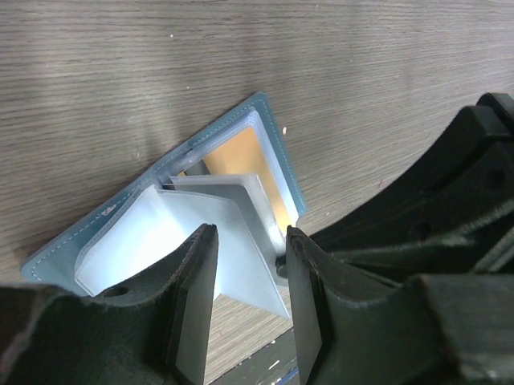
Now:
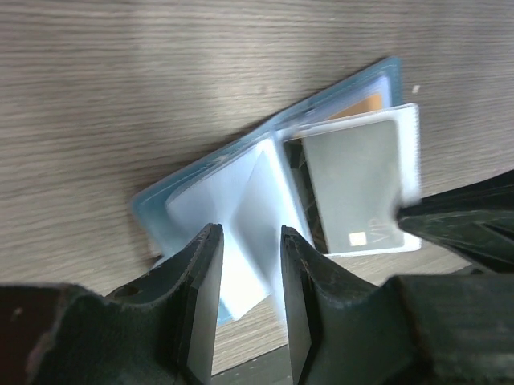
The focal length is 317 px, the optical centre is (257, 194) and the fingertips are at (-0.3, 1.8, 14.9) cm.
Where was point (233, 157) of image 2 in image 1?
[122, 207]
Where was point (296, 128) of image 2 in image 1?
[180, 169]
